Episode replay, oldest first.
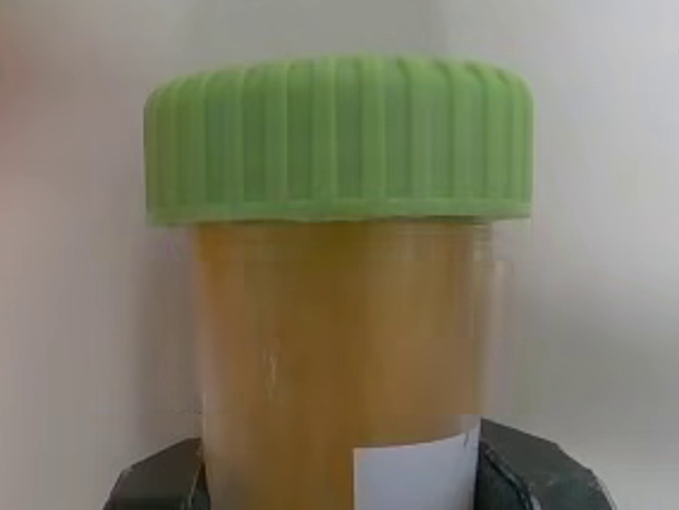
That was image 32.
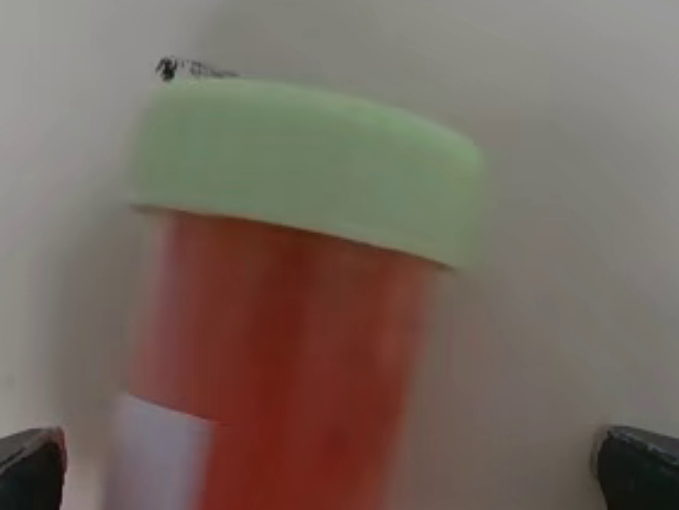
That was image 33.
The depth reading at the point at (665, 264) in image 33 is 0.102m.
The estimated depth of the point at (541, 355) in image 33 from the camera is 0.102m.
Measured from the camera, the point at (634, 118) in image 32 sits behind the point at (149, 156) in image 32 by 0.020m.
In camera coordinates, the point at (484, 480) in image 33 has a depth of 0.100m.
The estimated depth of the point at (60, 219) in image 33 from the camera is 0.111m.
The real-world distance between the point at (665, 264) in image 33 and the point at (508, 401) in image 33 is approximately 0.021m.
